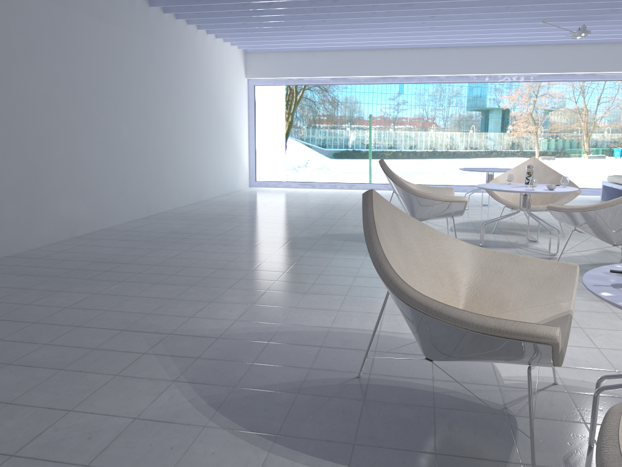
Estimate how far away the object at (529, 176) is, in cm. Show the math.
Edges: (530, 164), (528, 185)
True size: about 18.1 cm
Apparent size = sqrt((530 - 528)^2 + (185 - 164)^2) = 21 px
Focal length: about 540 px
Distance = focal length * true size / apparent size = 540 * 18.1 / 21 = 465.4 cm
